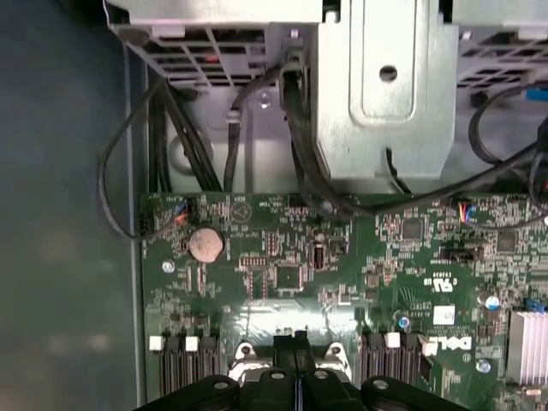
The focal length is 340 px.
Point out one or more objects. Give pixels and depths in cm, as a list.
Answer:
- round coin battery [206, 244]: 19.8 cm
- green circuit board [282, 257]: 20.5 cm

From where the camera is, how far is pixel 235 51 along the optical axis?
0.145 metres

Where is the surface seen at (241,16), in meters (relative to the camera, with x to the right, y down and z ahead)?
(-0.011, -0.067, 0.117)

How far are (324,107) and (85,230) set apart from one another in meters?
0.115

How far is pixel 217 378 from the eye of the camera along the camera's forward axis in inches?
4.18

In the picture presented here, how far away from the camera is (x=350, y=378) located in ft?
0.691

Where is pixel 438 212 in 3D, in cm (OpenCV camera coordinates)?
(10.0, 0.2, 20.3)

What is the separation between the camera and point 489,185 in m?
0.213

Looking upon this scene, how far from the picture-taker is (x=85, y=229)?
0.490ft

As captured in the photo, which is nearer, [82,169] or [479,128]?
[82,169]

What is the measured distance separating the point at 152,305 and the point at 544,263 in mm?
241

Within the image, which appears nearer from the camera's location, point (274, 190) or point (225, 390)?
point (225, 390)

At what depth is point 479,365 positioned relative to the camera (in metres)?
0.210

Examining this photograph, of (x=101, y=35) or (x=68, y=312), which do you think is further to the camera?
(x=101, y=35)

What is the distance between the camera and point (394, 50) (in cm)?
11.5

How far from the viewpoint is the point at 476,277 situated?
206mm

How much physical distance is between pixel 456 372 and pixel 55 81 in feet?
0.865

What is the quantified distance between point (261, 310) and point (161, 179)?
0.102 meters
